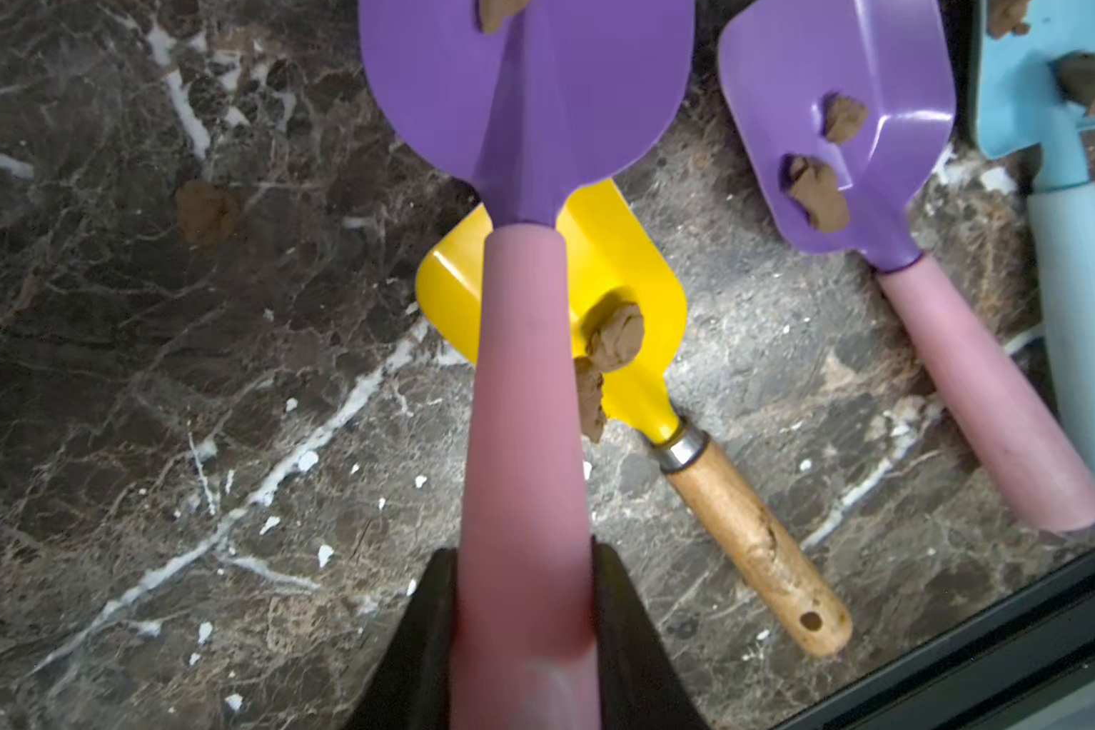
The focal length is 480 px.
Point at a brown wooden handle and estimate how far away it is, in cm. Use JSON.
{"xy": [757, 543], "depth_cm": 16.3}
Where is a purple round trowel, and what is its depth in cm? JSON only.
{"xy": [526, 123], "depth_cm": 10.5}
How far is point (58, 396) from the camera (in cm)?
16.6
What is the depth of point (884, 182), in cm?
16.7
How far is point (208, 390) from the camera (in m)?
0.169
